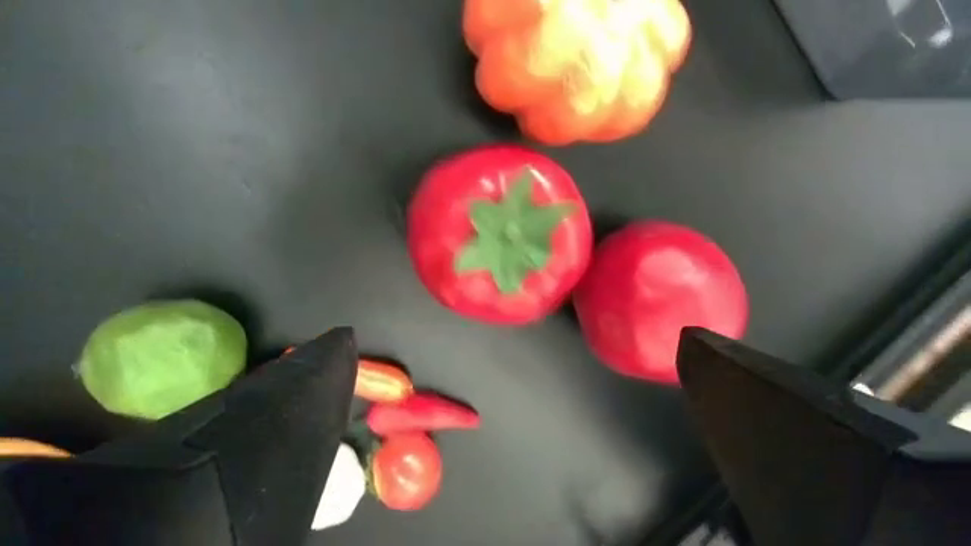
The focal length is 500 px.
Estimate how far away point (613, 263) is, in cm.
20.7
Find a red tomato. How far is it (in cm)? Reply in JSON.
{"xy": [501, 240], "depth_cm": 17.1}
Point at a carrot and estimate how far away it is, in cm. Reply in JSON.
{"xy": [383, 385], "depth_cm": 22.6}
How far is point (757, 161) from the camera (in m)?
0.250
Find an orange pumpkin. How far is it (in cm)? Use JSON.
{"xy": [581, 58], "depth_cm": 16.3}
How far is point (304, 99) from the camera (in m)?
0.210
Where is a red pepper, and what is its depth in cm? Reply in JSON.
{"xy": [422, 414], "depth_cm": 23.3}
